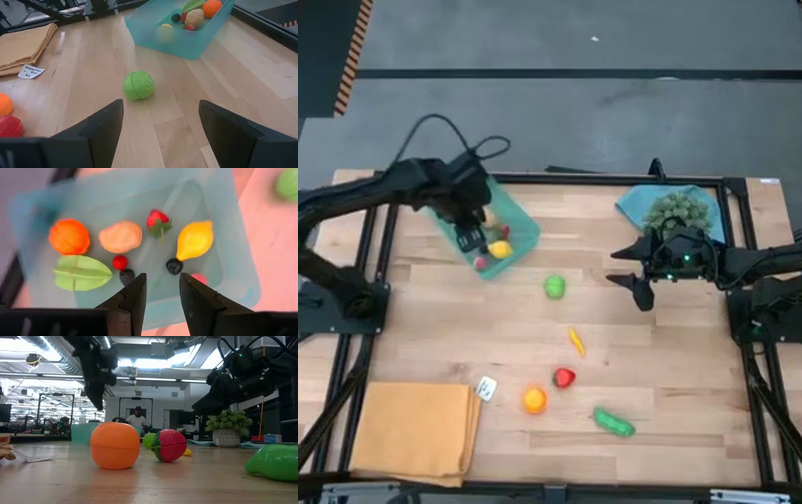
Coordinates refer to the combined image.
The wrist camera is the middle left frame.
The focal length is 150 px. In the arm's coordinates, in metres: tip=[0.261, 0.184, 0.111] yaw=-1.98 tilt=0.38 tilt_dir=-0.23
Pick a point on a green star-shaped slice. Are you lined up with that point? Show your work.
Green star-shaped slice: pixel (82, 272)
Where the gripper would land: (162, 268)
Offset right in the image: about -0.105 m
Offset up in the image: about -0.004 m
Image right, in the arm's axes = (cos(yaw), sin(yaw)) = (cos(-1.98), sin(-1.98)) = (-0.398, -0.917)
Image up, in the arm's axes = (-sin(yaw), cos(yaw)) = (0.917, -0.398)
Move = offset right * image right + offset up * image up = -0.105 * (-0.398, -0.917) + (-0.004) * (0.917, -0.398) = (0.038, 0.098) m
Target = tip + move = (0.261, 0.184) + (0.038, 0.098) = (0.299, 0.282) m
Distance to move = sqrt(0.038^2 + 0.098^2) = 0.105 m
Lined up (within 0.02 m)? 0.105 >= 0.02, so no
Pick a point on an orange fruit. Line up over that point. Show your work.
Orange fruit: pixel (69, 236)
Where the gripper would land: (162, 268)
Offset right in the image: about -0.123 m
Offset up in the image: about 0.043 m
Image right, in the arm's axes = (cos(yaw), sin(yaw)) = (cos(-1.98), sin(-1.98)) = (-0.398, -0.917)
Image up, in the arm's axes = (-sin(yaw), cos(yaw)) = (0.917, -0.398)
Move = offset right * image right + offset up * image up = -0.123 * (-0.398, -0.917) + 0.043 * (0.917, -0.398) = (0.088, 0.096) m
Target = tip + move = (0.261, 0.184) + (0.088, 0.096) = (0.349, 0.280) m
Distance to move = sqrt(0.088^2 + 0.096^2) = 0.130 m
Lined up before the move (within 0.02 m)? 0.130 >= 0.02, so no
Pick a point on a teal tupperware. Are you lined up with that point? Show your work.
Teal tupperware: pixel (232, 242)
Where the gripper would land: (162, 268)
Offset right in the image: about 0.103 m
Offset up in the image: about 0.038 m
Image right, in the arm's axes = (cos(yaw), sin(yaw)) = (cos(-1.98), sin(-1.98)) = (-0.398, -0.917)
Image up, in the arm's axes = (-sin(yaw), cos(yaw)) = (0.917, -0.398)
Move = offset right * image right + offset up * image up = 0.103 * (-0.398, -0.917) + 0.038 * (0.917, -0.398) = (-0.006, -0.110) m
Target = tip + move = (0.261, 0.184) + (-0.006, -0.110) = (0.255, 0.074) m
Distance to move = sqrt((-0.006)^2 + (-0.110)^2) = 0.110 m
Lined up (within 0.02 m)? 0.110 >= 0.02, so no
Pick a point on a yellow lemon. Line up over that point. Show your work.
Yellow lemon: pixel (194, 240)
Where the gripper would land: (162, 268)
Offset right in the image: about 0.037 m
Offset up in the image: about 0.037 m
Image right, in the arm's axes = (cos(yaw), sin(yaw)) = (cos(-1.98), sin(-1.98)) = (-0.398, -0.917)
Image up, in the arm's axes = (-sin(yaw), cos(yaw)) = (0.917, -0.398)
Move = offset right * image right + offset up * image up = 0.037 * (-0.398, -0.917) + 0.037 * (0.917, -0.398) = (0.019, -0.049) m
Target = tip + move = (0.261, 0.184) + (0.019, -0.049) = (0.280, 0.135) m
Distance to move = sqrt(0.019^2 + (-0.049)^2) = 0.053 m
Lined up before the move (within 0.02 m)? 0.053 >= 0.02, so no
